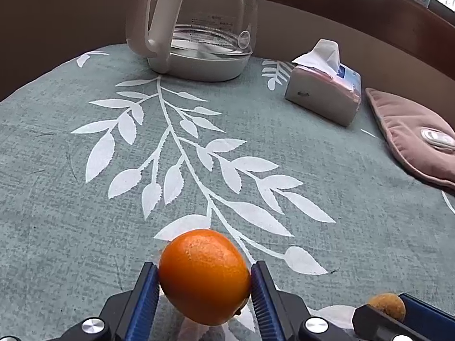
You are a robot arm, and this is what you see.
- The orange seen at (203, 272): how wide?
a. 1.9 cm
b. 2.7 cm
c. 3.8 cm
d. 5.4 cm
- c.
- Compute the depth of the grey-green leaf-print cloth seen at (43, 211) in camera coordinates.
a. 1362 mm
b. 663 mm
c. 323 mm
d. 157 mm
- d.
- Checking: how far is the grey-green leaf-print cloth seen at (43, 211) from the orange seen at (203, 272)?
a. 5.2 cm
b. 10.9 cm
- b.
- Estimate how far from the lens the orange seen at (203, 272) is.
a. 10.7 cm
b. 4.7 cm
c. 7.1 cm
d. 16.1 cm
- a.
